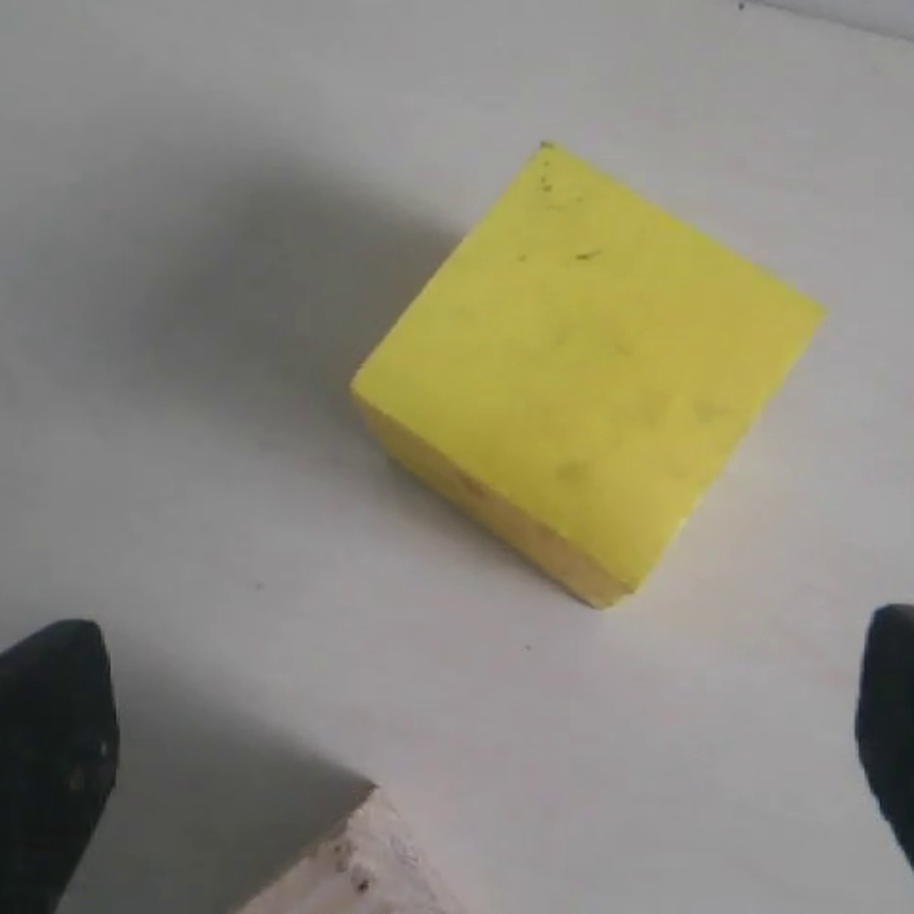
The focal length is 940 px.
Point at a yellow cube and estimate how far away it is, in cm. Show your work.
Pixel: (585, 360)
Endpoints: (439, 271), (721, 466)
Size in pixels = sqrt((721 - 439)^2 + (466 - 271)^2) = 343 px
Physical size ≈ 5.7 cm
Distance from the camera = focal length * physical size / size in pixels = 940 * 5.7 / 343 = 15.6 cm
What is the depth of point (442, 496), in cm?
21.1
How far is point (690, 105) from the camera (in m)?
0.235
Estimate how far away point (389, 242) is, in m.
0.228
